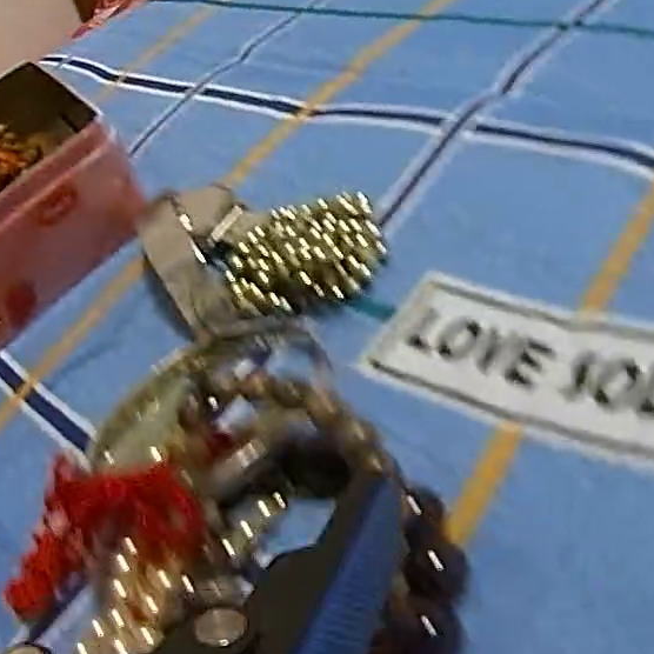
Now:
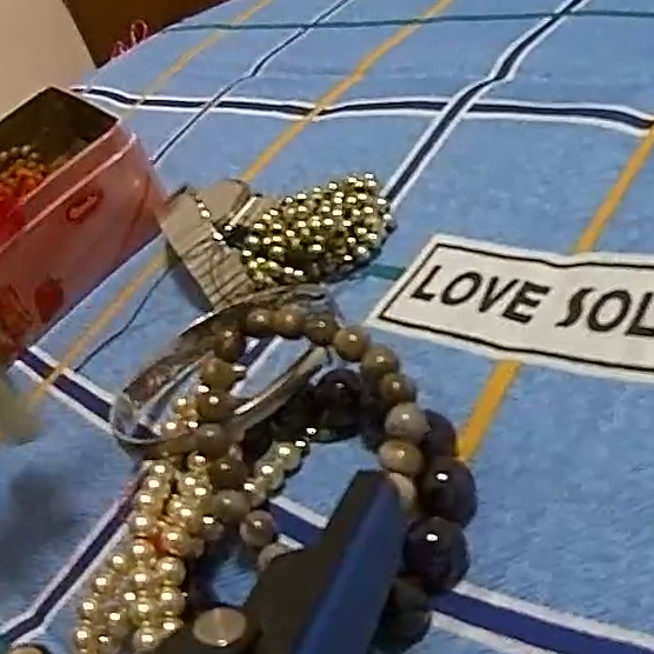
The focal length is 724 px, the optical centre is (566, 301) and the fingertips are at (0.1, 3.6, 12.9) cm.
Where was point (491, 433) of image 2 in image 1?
[490, 510]
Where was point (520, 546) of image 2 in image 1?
[520, 636]
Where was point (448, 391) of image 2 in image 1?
[445, 456]
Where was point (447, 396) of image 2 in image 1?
[443, 463]
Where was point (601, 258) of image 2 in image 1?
[609, 320]
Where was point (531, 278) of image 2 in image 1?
[533, 335]
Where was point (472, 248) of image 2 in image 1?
[471, 293]
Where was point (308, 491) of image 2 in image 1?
[294, 533]
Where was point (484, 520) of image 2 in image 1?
[480, 603]
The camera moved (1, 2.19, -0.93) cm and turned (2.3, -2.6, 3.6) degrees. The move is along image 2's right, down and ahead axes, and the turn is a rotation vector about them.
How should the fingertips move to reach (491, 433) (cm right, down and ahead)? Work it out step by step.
Same point in image 1: (490, 510)
Lens distortion: small
Without the rotation = (490, 510) rotated by (-2.3, 2.6, -3.6) degrees = (537, 544)
Parallax in y = 544 - 433 = 111 px
Pixels from centre = 544 - 301 = 243 px
Depth = (focal length * move down - pixels from centre * move ahead) / parallax = (724 * 2.19 - 243 * (-0.93)) / 111 = (1585.56 - (-225.99)) / 111 = 1811.55 / 111 = 16.3 cm
Right of the camera = (x - centre x) * depth / focal length = (491 - 566) * 16.3 / 724 = -1.7 cm
Down from the camera = (y - centre y) * depth / focal length = (433 - 301) * 16.3 / 724 = 3.0 cm
Offset = (right, down, depth) - fingertips = (-1.7, 3.0, 16.3) - (0.1, 3.6, 12.9) = (-1.8, -0.6, 3.4) cm
Between the fingers? no
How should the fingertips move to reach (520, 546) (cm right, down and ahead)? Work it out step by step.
Same point in image 1: (520, 636)
Lens distortion: too large to triangulate
Depth: about 13.6 cm
Right of the camera: about -0.9 cm
Down from the camera: about 4.8 cm
Offset = (right, down, depth) - fingertips = (-0.9, 4.8, 13.6) - (0.1, 3.6, 12.9) = (-1.0, 1.2, 0.7) cm
Between the fingers? maybe
